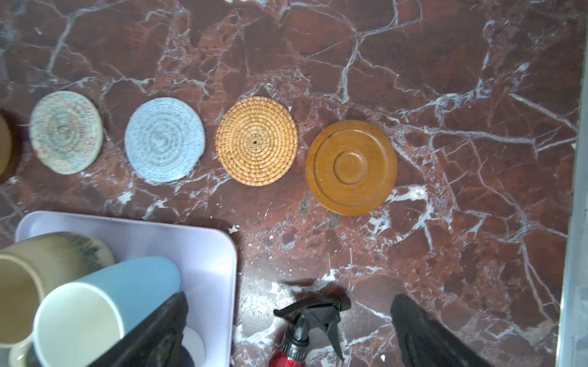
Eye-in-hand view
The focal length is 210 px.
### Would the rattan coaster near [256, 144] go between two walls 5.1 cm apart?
nope

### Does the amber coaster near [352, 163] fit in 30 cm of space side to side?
yep

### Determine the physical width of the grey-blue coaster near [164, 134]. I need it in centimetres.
11

